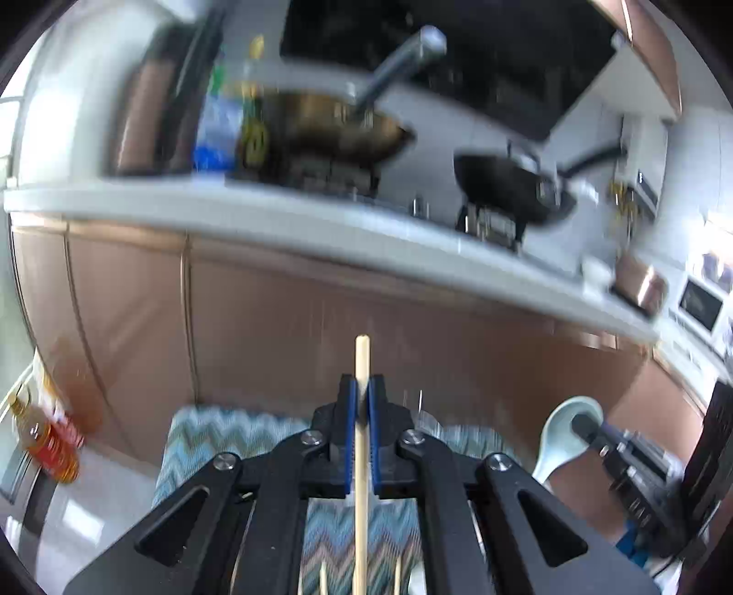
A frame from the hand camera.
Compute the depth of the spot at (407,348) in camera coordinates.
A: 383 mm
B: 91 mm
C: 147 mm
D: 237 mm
A
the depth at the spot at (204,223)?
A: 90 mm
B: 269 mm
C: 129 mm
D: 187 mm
B
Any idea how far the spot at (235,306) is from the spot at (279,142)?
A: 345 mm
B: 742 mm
A
